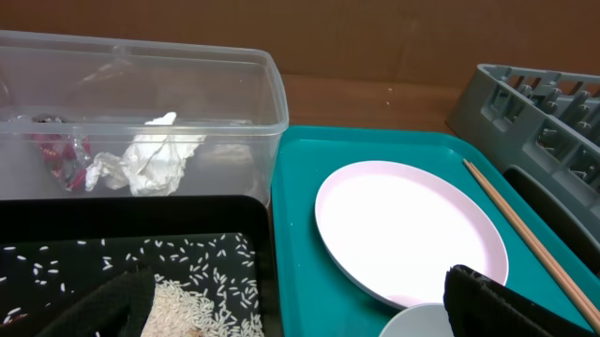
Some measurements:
**How much farther forward along the gripper's axis is the white tissue seen at column 148, row 168 than the fingertips?**
approx. 16.1 centimeters

**How much farther forward along the gripper's axis is the black tray seen at column 124, row 220 than the fingertips?**
approx. 13.9 centimeters

**How much farther forward along the gripper's axis is the round plate seen at column 403, row 226 than the fingertips?**
approx. 19.2 centimeters

**State whether the round plate seen at column 403, row 226 appears left or right of the gripper.**
right

**Which way should the end effector shift to line up with the black tray seen at column 124, row 220, left or right?**
left

